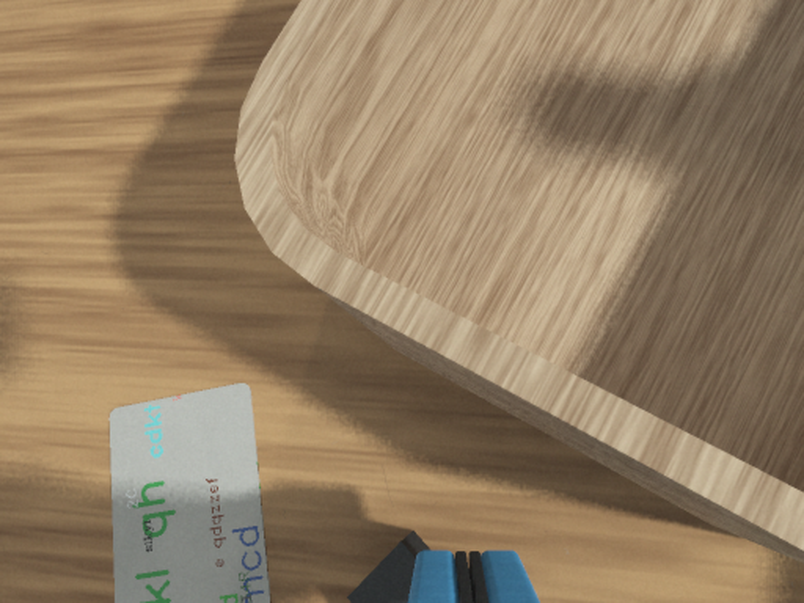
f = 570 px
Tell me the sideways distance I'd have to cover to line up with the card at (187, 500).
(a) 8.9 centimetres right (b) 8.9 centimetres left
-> (b)
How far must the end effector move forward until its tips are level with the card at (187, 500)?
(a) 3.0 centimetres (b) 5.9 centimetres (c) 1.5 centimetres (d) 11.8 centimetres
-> (b)
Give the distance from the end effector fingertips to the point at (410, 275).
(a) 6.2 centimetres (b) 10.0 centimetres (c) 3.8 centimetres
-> (b)
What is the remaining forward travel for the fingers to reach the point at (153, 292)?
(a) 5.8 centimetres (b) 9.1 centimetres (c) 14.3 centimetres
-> (b)
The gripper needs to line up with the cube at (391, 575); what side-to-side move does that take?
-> 1.8 centimetres left
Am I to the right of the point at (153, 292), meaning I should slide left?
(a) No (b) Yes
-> (b)
